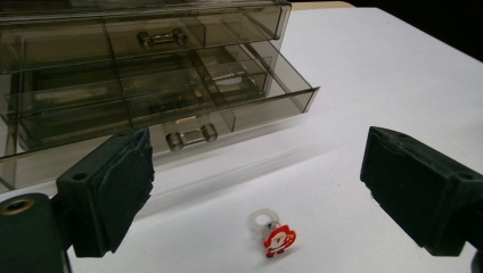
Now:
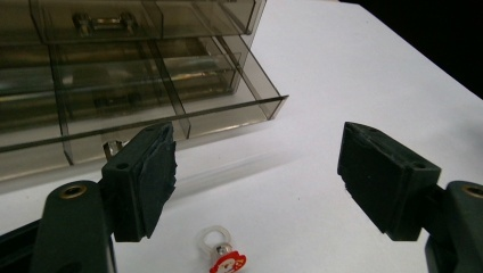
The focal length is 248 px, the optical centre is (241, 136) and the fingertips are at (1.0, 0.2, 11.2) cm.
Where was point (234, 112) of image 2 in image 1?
[269, 108]
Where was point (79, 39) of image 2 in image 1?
[141, 53]
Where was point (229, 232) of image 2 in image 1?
[277, 213]
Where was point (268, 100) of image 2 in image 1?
[300, 92]
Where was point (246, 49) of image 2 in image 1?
[276, 52]
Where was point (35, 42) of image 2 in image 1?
[108, 58]
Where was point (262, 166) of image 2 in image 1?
[300, 157]
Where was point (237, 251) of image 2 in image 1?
[287, 225]
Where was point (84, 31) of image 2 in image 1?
[146, 45]
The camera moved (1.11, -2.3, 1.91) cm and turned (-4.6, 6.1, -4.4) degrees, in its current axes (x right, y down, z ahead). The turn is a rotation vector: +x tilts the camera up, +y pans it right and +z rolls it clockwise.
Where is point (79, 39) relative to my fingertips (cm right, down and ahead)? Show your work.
Match in image 1: (141, 53)
Lens distortion: small
Corrected for the turn = (141, 53) rotated by (4.6, -6.1, 4.4) degrees = (113, 16)
Shift in x = 113 - 79 = 34 px
Pixels from centre = 113 - 241 = -128 px
Depth = (focal length · move right - pixels from centre · move ahead) / shift = (248 · 1.11 - (-128) · 1.91) / 34 = (275.28 - (-244.48)) / 34 = 519.76 / 34 = 15.3 cm
Right of the camera ≈ -10.1 cm
Down from the camera ≈ -6.1 cm
Offset = (right, down, depth) - fingertips = (-10.1, -6.1, 15.3) - (1.0, 0.2, 11.2) = (-11.1, -6.3, 4.1) cm
Between the fingers? no
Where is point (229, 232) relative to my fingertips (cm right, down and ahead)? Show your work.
Match in image 1: (277, 213)
Lens distortion: small
Corrected for the turn = (277, 213) rotated by (4.6, -6.1, 4.4) degrees = (245, 193)
Shift in y = 193 - 232 = -39 px
Pixels from centre = 193 - 136 = 57 px
Depth = (focal length · move down - pixels from centre · move ahead) / shift = (248 · (-2.3) - 57 · 1.91) / (-39) = (-570.4 - 108.87) / (-39) = -679.27 / (-39) = 17.4 cm
Right of the camera = (x - centre x) · depth / focal length = (229 - 241) · 17.4 / 248 = -0.8 cm
Down from the camera = (y - centre y) · depth / focal length = (232 - 136) · 17.4 / 248 = 6.7 cm
Offset = (right, down, depth) - fingertips = (-0.8, 6.7, 17.4) - (1.0, 0.2, 11.2) = (-1.8, 6.5, 6.2) cm
Between the fingers? no
